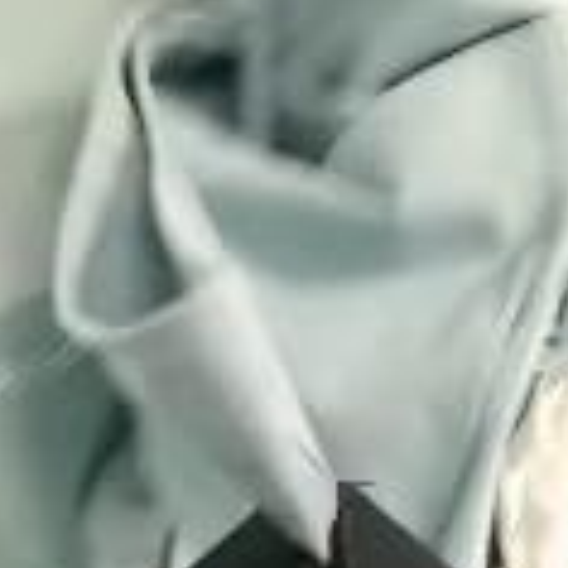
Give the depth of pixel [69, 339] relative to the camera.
30.5cm
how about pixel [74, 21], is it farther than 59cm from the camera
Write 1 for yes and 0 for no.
0
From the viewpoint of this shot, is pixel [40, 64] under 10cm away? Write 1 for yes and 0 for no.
0
